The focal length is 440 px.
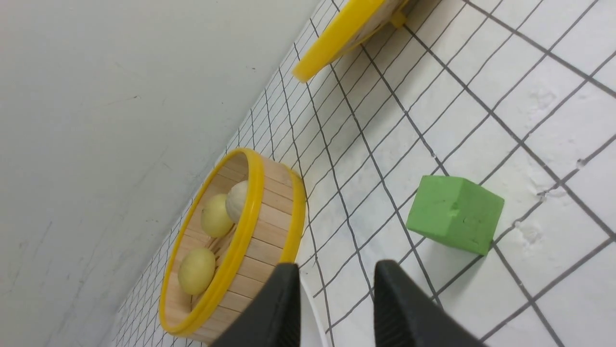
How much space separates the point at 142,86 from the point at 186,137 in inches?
5.17

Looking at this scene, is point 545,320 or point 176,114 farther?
point 176,114

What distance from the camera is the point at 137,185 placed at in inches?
37.55

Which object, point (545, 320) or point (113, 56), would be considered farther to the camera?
point (113, 56)

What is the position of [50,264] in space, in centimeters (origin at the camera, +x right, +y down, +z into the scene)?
(-64.0, 19.9, 105.1)

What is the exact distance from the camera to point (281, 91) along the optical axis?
735mm

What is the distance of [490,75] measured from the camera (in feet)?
1.015

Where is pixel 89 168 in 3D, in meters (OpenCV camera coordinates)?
(-0.472, -0.026, 0.907)

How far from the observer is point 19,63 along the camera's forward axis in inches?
29.70

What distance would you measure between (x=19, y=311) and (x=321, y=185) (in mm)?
1063

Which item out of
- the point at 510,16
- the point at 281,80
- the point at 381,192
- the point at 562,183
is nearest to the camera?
the point at 562,183

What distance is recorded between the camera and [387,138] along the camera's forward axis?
1.286 ft

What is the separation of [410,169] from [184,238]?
395mm

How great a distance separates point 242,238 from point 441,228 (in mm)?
237

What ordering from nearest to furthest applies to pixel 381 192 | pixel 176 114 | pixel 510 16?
pixel 510 16 → pixel 381 192 → pixel 176 114

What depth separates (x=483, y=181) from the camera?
276 millimetres

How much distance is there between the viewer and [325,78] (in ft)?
1.916

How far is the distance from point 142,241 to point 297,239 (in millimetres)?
730

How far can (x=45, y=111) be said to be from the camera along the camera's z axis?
81.5 cm

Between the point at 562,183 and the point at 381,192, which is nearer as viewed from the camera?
the point at 562,183

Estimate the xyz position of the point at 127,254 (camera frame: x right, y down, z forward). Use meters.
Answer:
(-0.467, 0.178, 1.077)

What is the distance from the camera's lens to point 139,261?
110.2 centimetres

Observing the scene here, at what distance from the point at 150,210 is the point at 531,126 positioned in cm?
90.7
